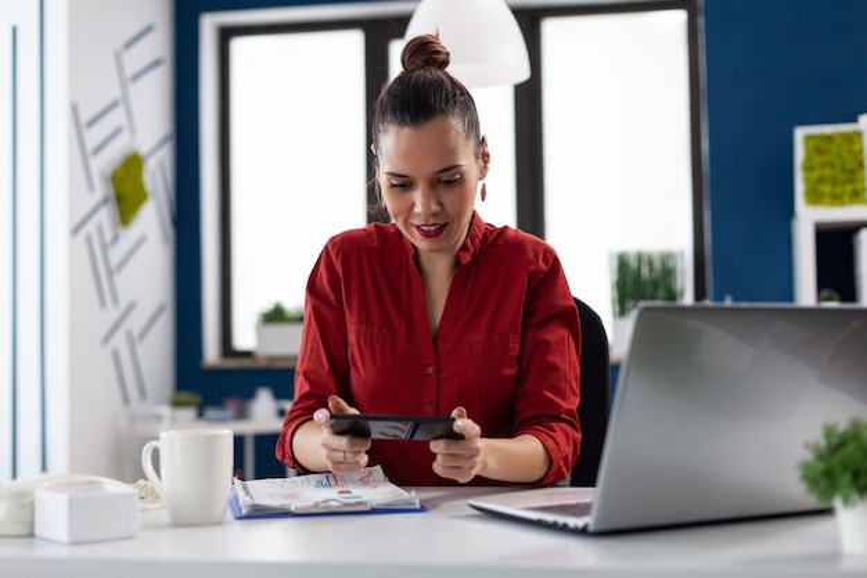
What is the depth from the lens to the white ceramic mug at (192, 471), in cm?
111.5
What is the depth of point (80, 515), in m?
0.998
